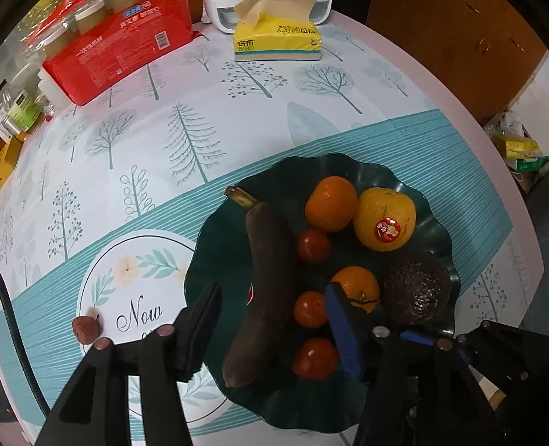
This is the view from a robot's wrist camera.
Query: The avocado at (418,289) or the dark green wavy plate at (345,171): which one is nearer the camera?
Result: The avocado.
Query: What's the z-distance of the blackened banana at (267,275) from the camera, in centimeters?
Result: 15.3 cm.
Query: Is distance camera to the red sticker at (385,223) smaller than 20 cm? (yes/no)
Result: Yes.
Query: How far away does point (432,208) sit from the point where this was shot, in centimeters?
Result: 20.8 cm.
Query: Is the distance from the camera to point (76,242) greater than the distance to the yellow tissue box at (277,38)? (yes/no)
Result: No.
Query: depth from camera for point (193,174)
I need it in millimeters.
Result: 220 mm.
